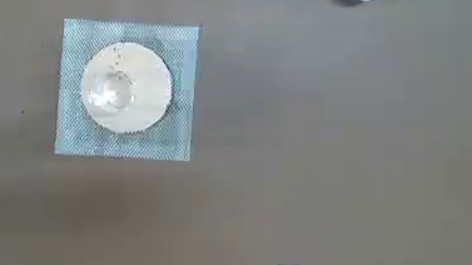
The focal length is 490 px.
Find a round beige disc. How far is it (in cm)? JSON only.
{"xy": [127, 83], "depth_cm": 44.0}
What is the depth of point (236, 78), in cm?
56.9
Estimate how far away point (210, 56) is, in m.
0.568
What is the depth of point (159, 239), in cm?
58.4
